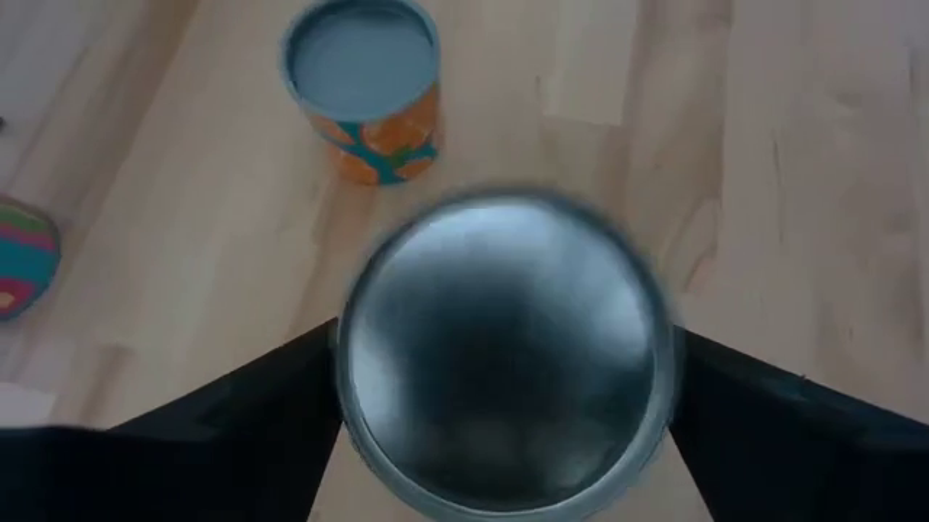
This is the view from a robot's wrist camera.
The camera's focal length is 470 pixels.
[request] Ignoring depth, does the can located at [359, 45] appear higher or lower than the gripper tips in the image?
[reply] higher
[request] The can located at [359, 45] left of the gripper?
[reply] yes
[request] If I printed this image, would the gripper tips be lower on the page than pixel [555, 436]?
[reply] no
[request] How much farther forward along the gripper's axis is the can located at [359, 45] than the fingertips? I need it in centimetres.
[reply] ~11.7 cm
